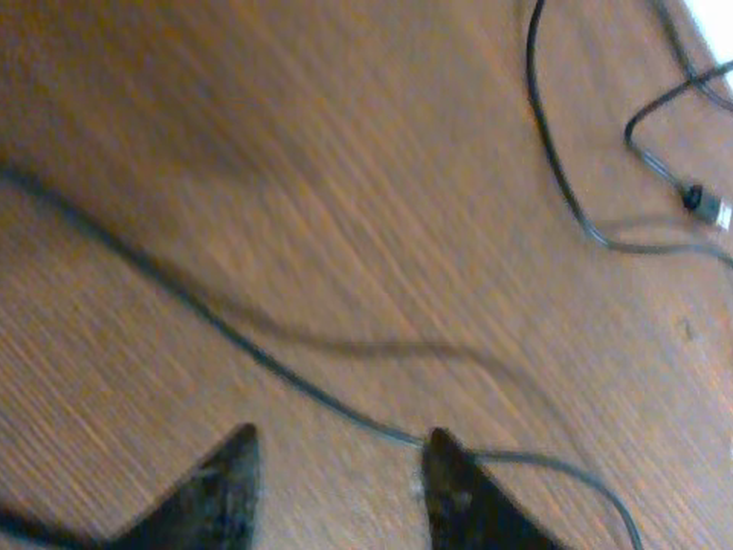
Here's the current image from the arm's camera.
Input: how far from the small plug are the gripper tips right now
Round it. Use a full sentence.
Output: The distance separating the small plug from the fingertips is 0.25 metres.
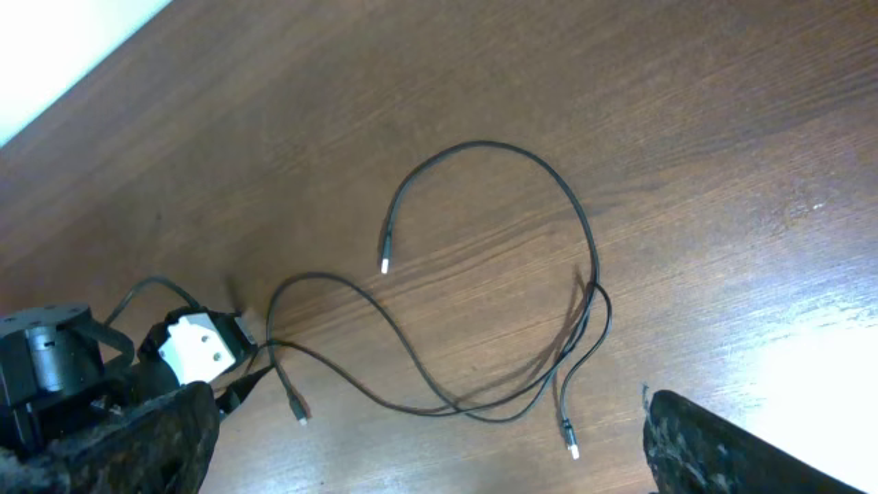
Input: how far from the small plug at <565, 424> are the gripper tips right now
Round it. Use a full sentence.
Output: The distance separating the small plug at <565, 424> from the fingertips is 0.37 metres.
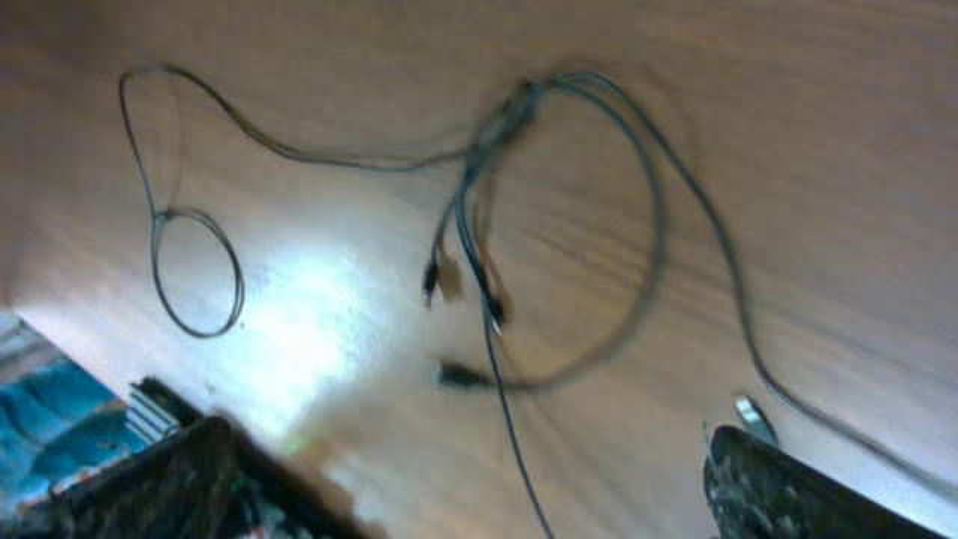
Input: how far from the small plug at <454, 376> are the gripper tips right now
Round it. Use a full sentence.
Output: The distance separating the small plug at <454, 376> from the fingertips is 0.28 metres.
